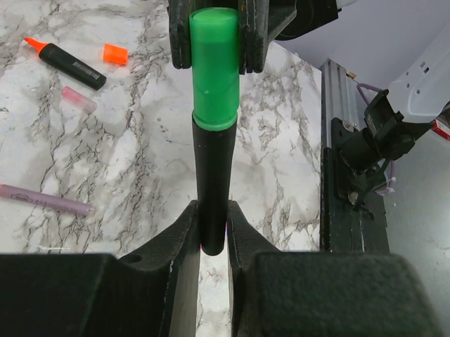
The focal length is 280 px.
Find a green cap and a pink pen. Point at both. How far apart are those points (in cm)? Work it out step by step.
Green cap: pixel (214, 26), depth ~ 7.7 cm
Pink pen: pixel (16, 193), depth ~ 24.9 cm
Difference across the image ~ 19.9 cm
Depth difference = 24.9 - 7.7 = 17.2 cm
Straight-line distance = sqrt(difference across the image**2 + depth difference**2) = sqrt(19.9**2 + 17.2**2) = 26.3 cm
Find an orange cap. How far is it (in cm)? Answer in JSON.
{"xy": [114, 54], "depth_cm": 38.0}
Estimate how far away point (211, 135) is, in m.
0.102
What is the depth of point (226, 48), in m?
0.081
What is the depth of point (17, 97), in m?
0.302
